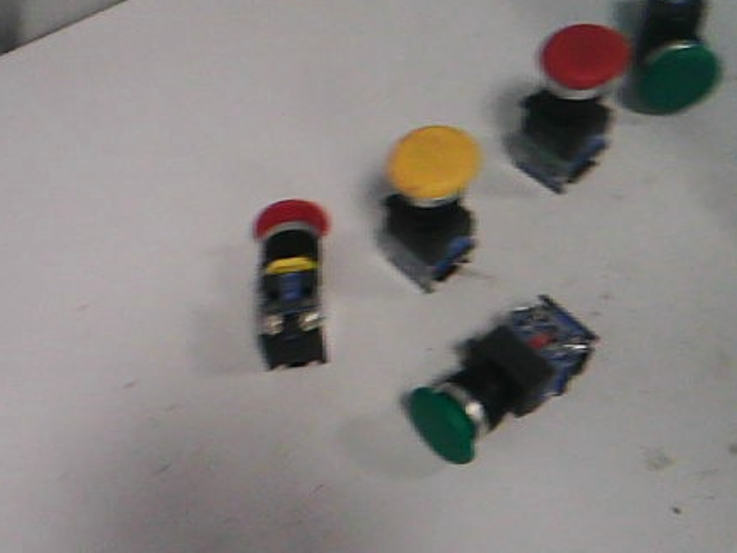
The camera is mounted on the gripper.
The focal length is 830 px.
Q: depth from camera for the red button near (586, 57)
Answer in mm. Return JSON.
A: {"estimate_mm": 386}
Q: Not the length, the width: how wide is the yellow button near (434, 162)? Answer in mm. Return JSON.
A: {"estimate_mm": 39}
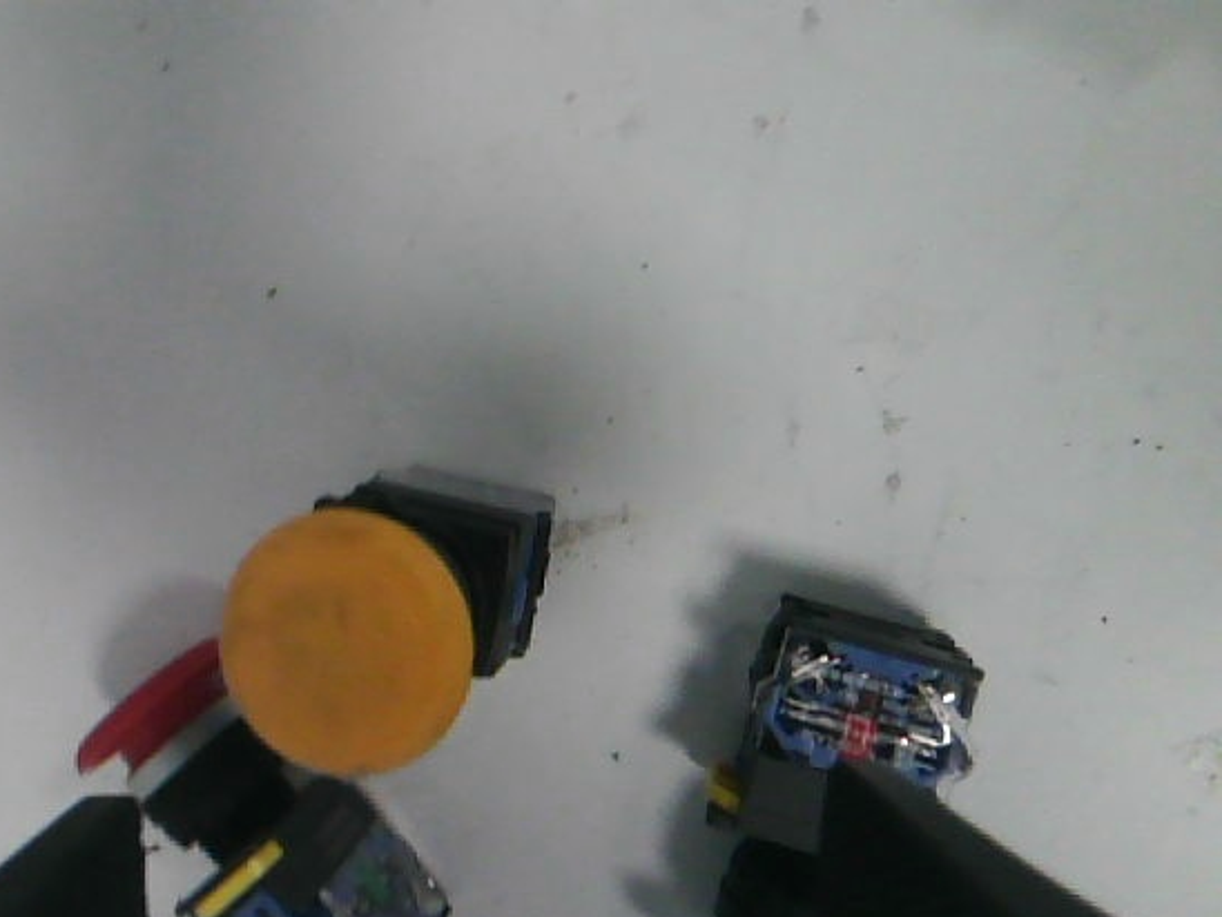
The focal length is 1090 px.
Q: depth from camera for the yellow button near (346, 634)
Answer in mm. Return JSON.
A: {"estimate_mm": 165}
